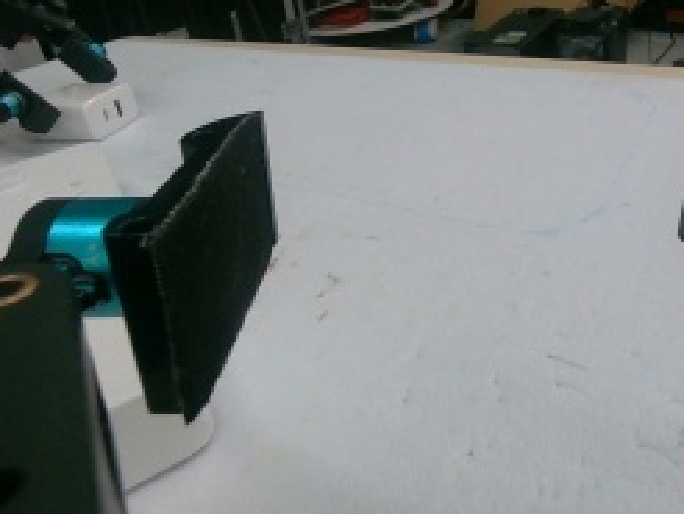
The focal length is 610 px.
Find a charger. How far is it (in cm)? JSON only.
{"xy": [98, 106], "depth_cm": 40.4}
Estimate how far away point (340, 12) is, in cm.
294.9
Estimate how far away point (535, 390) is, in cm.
18.4
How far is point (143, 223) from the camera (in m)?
0.074
